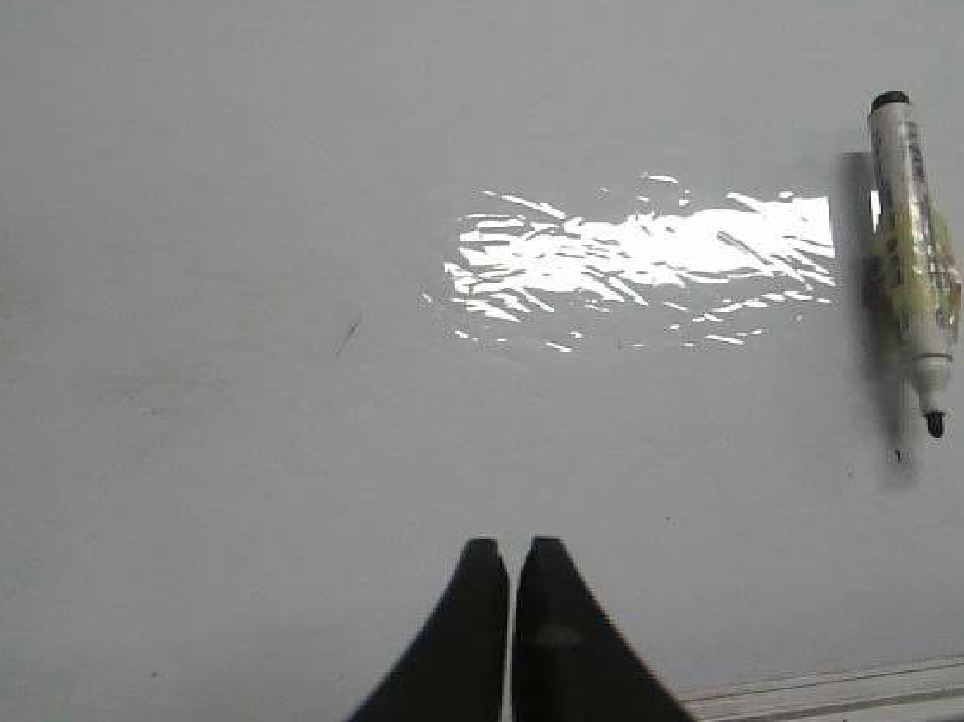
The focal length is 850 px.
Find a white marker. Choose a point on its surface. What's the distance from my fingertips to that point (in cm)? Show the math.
Where the fingertips would meet: at (510, 600), depth ≈ 11.6 cm
White marker: at (920, 281), depth ≈ 28.4 cm
Forward = object depth - fingertip depth = 28.4 - 11.6 = 16.8 cm
Right of the fingertips ≈ 13.5 cm
Down from the fingertips ≈ -5.9 cm
Straight-line distance = sqrt(forward^2 + right^2 + down^2) = sqrt(16.8^2 + 13.5^2 + (-5.9)^2) = 22.3 cm
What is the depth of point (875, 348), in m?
0.300
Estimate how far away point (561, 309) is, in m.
0.301
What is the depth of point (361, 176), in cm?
31.7
